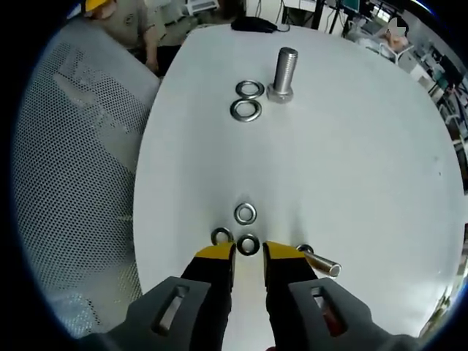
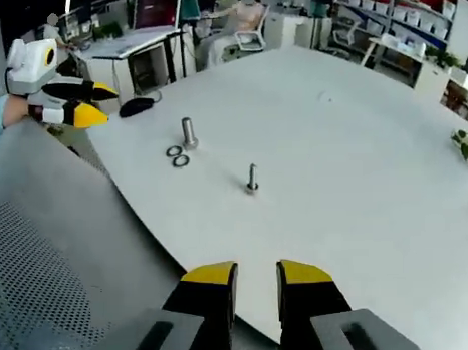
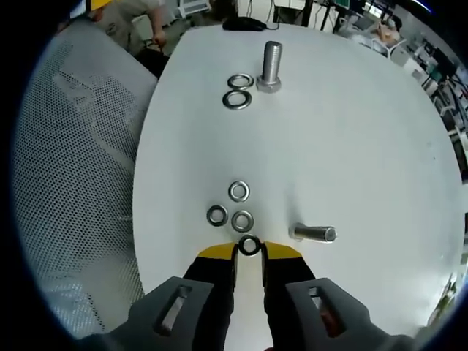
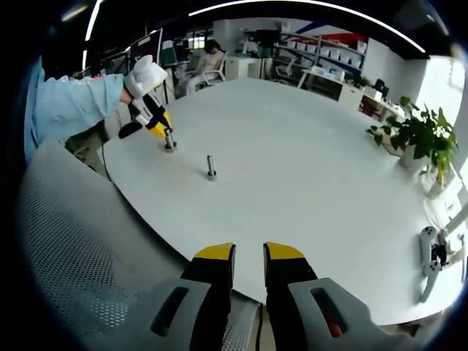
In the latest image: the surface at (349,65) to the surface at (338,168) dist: 488.9 centimetres
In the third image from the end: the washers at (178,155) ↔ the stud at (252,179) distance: 18.0 centimetres
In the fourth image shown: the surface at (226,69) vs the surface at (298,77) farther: the surface at (298,77)
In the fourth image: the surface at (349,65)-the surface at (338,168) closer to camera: the surface at (338,168)
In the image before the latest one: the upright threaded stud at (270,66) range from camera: 14.3 centimetres
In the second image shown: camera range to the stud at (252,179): 33.0 centimetres
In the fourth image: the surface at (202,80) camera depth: 204.7 centimetres
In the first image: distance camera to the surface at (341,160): 14.5 centimetres
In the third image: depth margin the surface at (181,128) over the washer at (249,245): 4.0 centimetres
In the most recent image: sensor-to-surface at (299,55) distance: 368.4 centimetres
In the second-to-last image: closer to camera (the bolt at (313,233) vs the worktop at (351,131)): the bolt
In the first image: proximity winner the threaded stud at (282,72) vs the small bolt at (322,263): the small bolt
